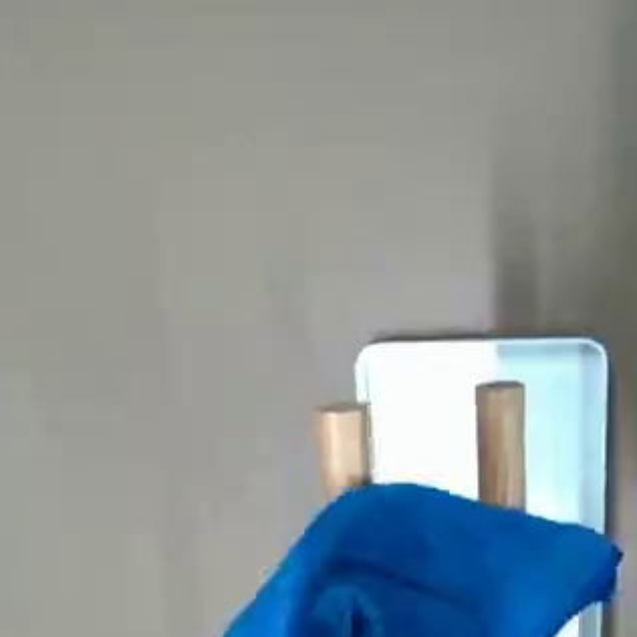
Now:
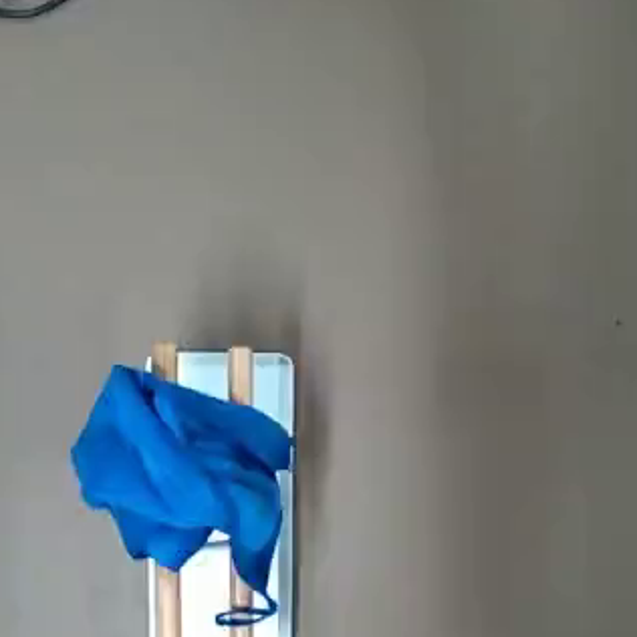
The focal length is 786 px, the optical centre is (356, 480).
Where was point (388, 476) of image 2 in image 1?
out of view
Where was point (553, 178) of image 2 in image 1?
out of view
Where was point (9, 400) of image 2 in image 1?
[168, 419]
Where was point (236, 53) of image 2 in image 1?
out of view
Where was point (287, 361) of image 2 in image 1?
[595, 349]
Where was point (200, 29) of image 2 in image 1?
out of view
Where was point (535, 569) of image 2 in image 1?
out of view
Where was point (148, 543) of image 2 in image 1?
out of view
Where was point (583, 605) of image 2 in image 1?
out of view
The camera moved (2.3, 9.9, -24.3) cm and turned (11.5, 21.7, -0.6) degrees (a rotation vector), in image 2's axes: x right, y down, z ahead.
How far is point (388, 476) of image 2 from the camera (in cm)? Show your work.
Same point in image 1: out of view, so can't triangulate
Depth ≈ 58.2 cm
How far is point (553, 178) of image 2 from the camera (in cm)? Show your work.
Same point in image 1: out of view, so can't triangulate
Depth ≈ 55.9 cm
